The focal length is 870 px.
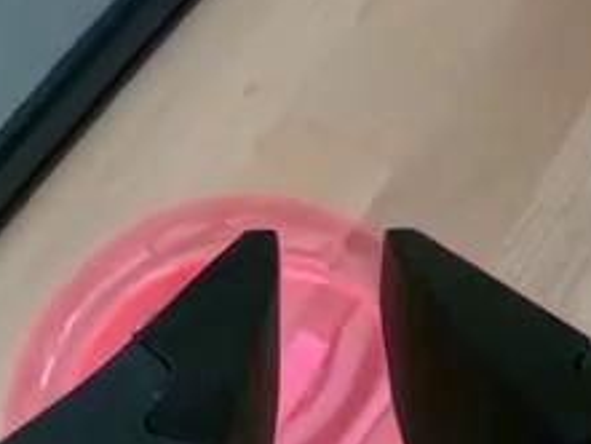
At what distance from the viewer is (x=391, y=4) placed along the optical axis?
354mm

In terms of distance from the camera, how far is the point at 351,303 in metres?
0.308

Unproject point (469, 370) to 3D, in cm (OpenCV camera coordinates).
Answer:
(1.5, 1.3, 7.8)

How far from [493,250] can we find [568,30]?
99mm

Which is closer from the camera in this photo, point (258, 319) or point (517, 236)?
point (258, 319)

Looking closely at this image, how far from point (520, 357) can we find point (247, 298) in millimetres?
26

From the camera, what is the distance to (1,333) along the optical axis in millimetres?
313

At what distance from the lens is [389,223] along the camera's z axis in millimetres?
319

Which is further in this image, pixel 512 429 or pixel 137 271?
pixel 137 271

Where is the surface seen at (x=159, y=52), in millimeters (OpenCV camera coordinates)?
(-57, -71, 353)

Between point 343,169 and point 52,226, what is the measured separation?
11.2cm

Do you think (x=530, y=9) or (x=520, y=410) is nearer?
(x=520, y=410)

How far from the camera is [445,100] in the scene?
1.103 ft

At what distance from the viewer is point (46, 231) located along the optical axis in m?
0.326

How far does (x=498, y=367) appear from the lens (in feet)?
0.236

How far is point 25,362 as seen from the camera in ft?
0.988

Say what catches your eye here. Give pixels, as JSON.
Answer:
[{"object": "pink-red plate", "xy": [110, 343]}]

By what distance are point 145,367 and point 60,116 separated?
0.906 ft
